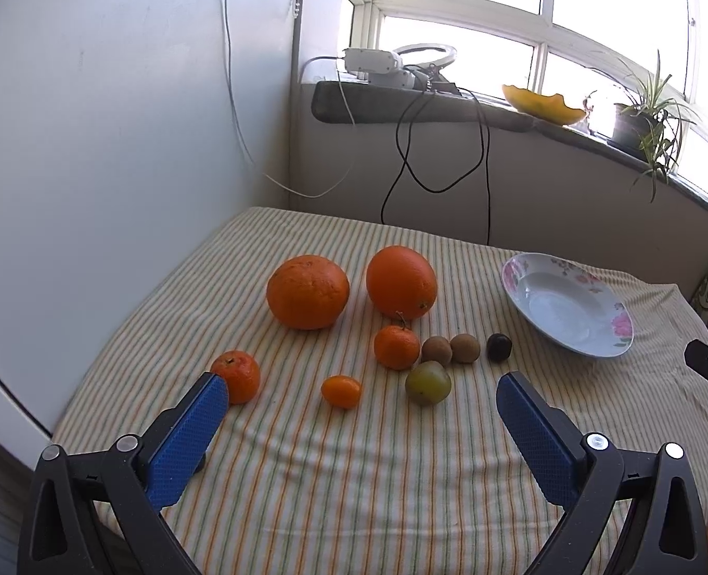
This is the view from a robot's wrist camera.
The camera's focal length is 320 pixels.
Prompt: From where this photo was taken, how far away is the spot at (369, 144)?
Response: Around 55.5 cm

Prompt: Work out whether the spot at (254, 515) or the spot at (422, 458) is the more distant one.
Response: The spot at (422, 458)

Prompt: Estimate depth: the spot at (449, 444).
Response: Around 19.6 cm

Prompt: Can you tell if the spot at (298, 102) is closer to the camera than the spot at (543, 512)? True or false?
Response: False

